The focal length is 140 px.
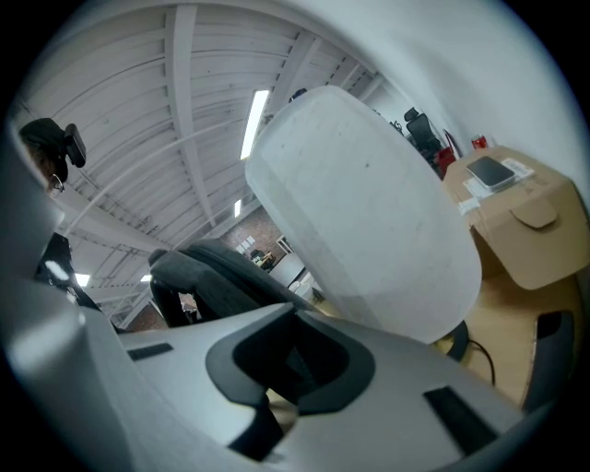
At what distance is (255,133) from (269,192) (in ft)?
7.30

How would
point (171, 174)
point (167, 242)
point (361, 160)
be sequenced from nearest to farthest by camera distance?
point (361, 160)
point (171, 174)
point (167, 242)

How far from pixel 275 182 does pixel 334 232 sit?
0.04 metres

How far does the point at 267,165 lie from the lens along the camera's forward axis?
0.245 ft

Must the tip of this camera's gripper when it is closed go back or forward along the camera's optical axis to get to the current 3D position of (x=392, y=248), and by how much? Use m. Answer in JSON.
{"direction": "back", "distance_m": 0.046}

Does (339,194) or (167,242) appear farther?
(167,242)

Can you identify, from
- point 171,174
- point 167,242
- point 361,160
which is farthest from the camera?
point 167,242

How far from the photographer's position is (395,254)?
60 millimetres

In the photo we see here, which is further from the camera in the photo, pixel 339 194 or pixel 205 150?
pixel 205 150

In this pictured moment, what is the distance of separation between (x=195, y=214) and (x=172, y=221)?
66.8cm

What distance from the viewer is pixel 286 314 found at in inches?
3.60

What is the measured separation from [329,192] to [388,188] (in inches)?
1.14

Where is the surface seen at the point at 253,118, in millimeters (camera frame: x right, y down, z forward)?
(-523, -1463, 1390)

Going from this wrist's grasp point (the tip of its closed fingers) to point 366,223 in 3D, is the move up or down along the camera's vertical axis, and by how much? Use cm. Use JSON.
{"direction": "up", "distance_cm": 5.9}

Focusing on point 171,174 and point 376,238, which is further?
point 171,174

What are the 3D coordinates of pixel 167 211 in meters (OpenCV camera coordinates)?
(-2.651, -0.495, 2.257)

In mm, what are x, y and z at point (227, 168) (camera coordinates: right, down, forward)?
(-1506, -1497, 2733)

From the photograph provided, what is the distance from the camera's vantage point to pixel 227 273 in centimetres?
11.8

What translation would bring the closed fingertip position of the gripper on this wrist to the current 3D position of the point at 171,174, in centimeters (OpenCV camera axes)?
(-204.9, -106.9, 164.7)

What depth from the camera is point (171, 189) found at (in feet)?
6.44

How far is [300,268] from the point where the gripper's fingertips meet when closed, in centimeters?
94.4

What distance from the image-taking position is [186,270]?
4.15 inches

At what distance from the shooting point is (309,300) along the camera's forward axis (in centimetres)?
50.9

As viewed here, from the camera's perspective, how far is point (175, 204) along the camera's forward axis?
2328 mm

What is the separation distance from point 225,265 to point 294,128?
121 millimetres

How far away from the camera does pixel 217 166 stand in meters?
2.45

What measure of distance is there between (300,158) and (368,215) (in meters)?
0.04
